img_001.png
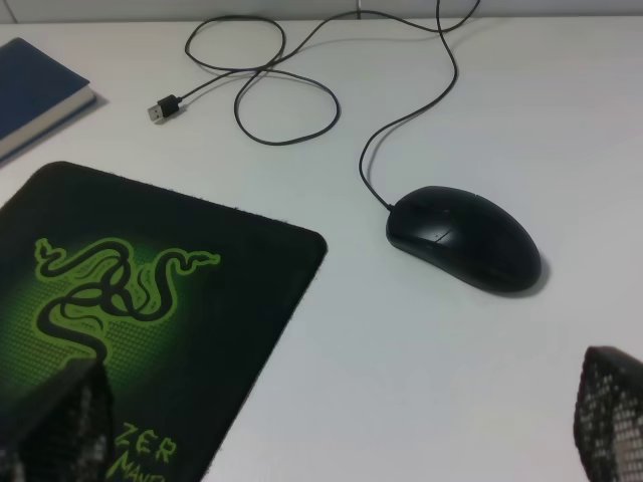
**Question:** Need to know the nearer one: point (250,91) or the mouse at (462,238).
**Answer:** In the depth comparison of point (250,91) and the mouse at (462,238), the closer one is the mouse at (462,238).

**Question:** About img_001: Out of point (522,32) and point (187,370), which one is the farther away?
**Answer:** Between point (522,32) and point (187,370), the one lying at greater depth is point (522,32).

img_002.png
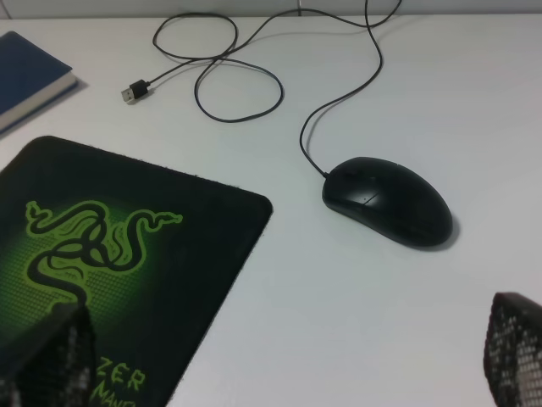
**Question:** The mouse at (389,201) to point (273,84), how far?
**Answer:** A straight line from the mouse at (389,201) to point (273,84) would be 22.2 cm long.

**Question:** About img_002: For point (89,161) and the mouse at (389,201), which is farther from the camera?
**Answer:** Of point (89,161) and the mouse at (389,201), the camera is farther from point (89,161).

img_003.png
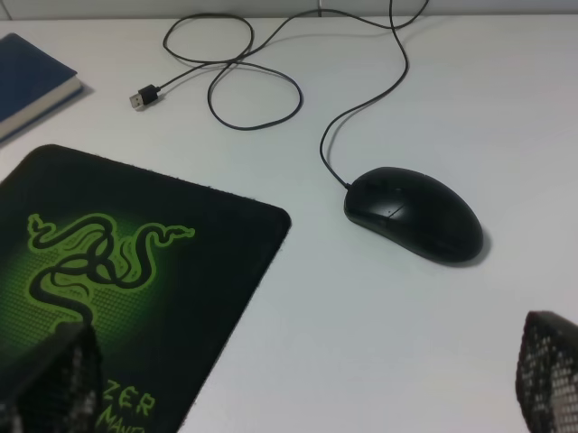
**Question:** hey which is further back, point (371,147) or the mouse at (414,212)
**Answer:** Between the mouse at (414,212) and point (371,147), the one that lies farther from the camera is point (371,147).

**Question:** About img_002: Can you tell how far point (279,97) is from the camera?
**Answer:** Along the camera's viewing axis, point (279,97) is 55.3 cm out.

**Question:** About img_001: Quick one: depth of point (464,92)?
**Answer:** Point (464,92) is at a depth of 55.6 cm.

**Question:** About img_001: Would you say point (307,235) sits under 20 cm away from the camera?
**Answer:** no

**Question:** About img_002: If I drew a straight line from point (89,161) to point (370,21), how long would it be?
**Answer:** The 3D distance between point (89,161) and point (370,21) comes to 36.6 cm.

